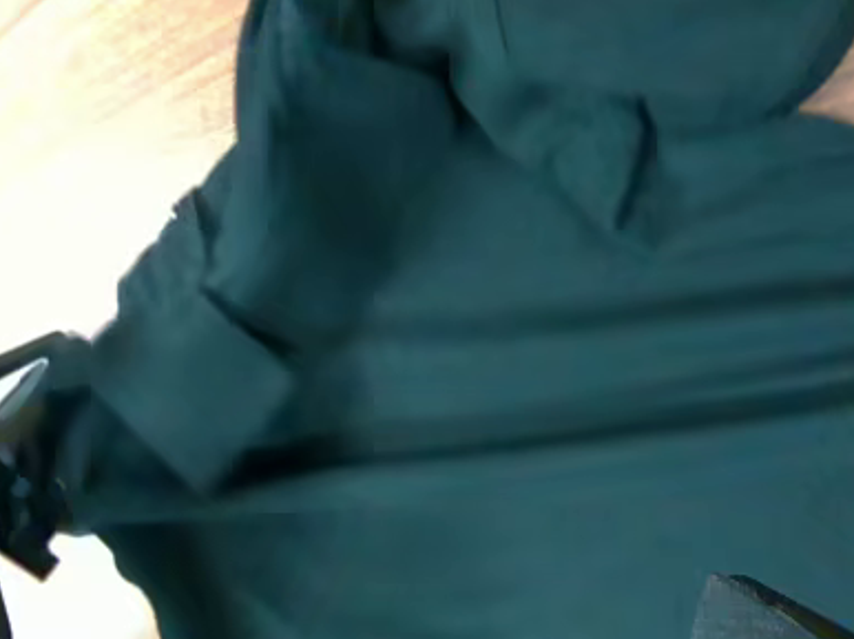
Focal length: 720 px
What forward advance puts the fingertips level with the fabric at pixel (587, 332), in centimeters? Approximately 17.0 centimeters.
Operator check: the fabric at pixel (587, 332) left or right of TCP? I'm going with right.
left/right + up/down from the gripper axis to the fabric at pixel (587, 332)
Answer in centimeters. It's 8.0 centimeters right and 3.5 centimeters down in the gripper's frame.
